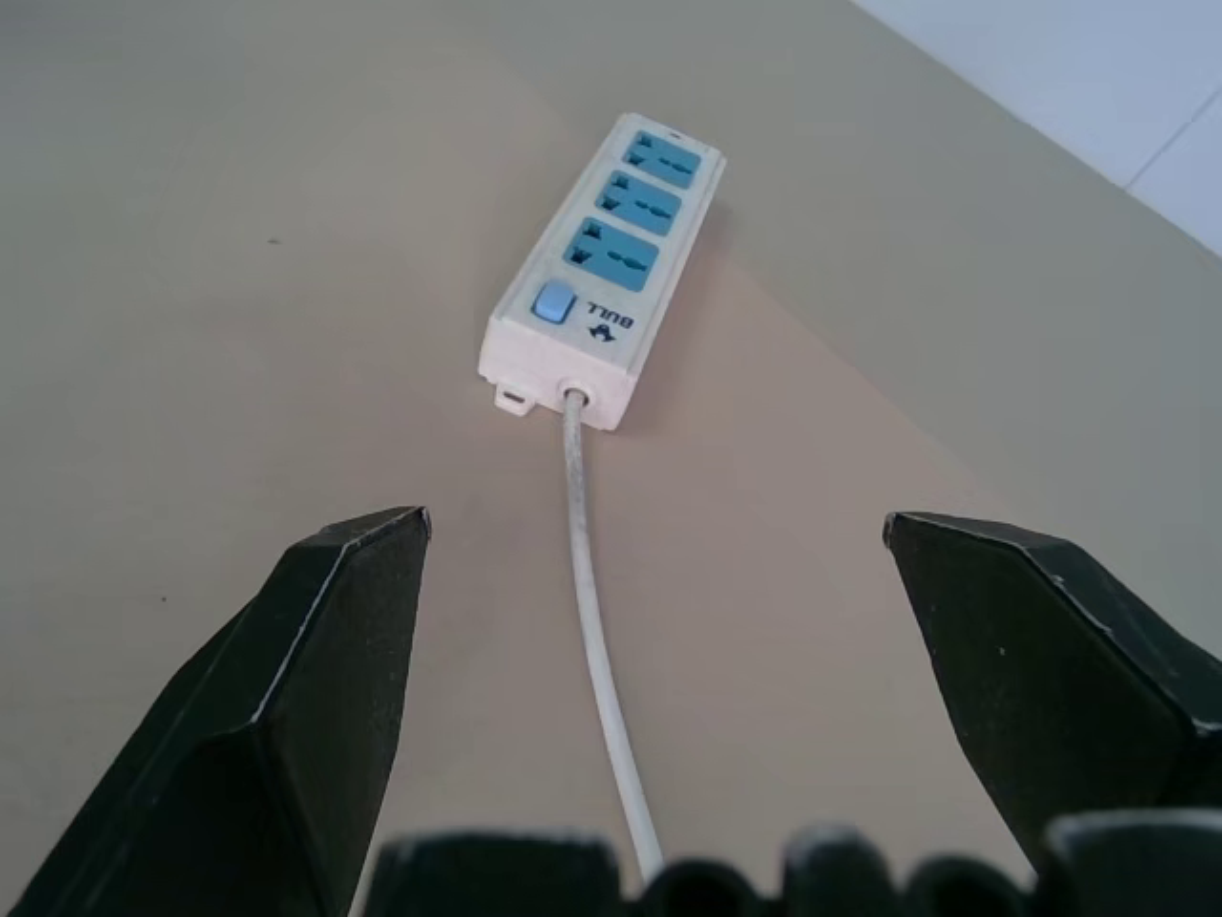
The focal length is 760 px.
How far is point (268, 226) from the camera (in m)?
0.329
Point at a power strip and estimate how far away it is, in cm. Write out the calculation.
Location: (575, 323)
Edge pixels: (536, 247), (668, 302)
Span in pixels = √((668 - 536)² + (302 - 247)²) = 143 px
True span ≈ 5.6 cm
Depth = focal length · true span / span in pixels = 760 · 5.6 / 143 = 29.8 cm
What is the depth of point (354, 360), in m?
0.300
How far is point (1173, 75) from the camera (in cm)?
53.4
